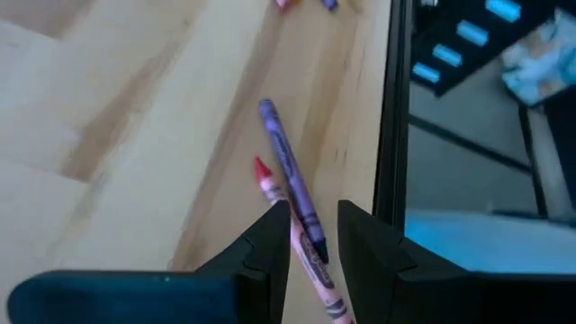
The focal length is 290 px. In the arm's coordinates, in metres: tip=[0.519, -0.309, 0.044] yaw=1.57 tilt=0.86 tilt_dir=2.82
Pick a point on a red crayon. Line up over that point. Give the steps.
Red crayon: at (298, 242)
Spot straight below the gripper: (282, 237)
Gap right in the picture ≈ 0.008 m
Gap up in the picture ≈ -0.002 m
Picture right, in the arm's axes = (cos(yaw), sin(yaw)) = (cos(1.57), sin(1.57)) = (0.001, 1.000)
Picture up, in the arm's axes = (-sin(yaw), cos(yaw)) = (-1.000, 0.001)
Move = gap right × picture right + gap up × picture up = 0.008 × (0.001, 1.000) + (-0.002) × (-1.000, 0.001) = (0.002, 0.008) m
Goal = tip + move = (0.519, -0.309) + (0.002, 0.008) = (0.521, -0.301) m
Length of the move = √(0.002² + 0.008²) = 0.008 m
Lined up already (within 0.02 m)? 0.008 < 0.02, so yes
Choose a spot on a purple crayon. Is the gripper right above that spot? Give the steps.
Purple crayon: at (292, 180)
Spot straight below the gripper: (282, 237)
Gap right in the picture ≈ 0.003 m
Gap up in the picture ≈ 0.029 m
Picture right, in the arm's axes = (cos(yaw), sin(yaw)) = (cos(1.57), sin(1.57)) = (0.001, 1.000)
Picture up, in the arm's axes = (-sin(yaw), cos(yaw)) = (-1.000, 0.001)
Move = gap right × picture right + gap up × picture up = 0.003 × (0.001, 1.000) + 0.029 × (-1.000, 0.001) = (-0.029, 0.003) m
Goal = tip + move = (0.519, -0.309) + (-0.029, 0.003) = (0.490, -0.306) m
Length of the move = √((-0.029)² + 0.003²) = 0.029 m
Lined up (within 0.02 m)? 0.029 ≥ 0.02, so no
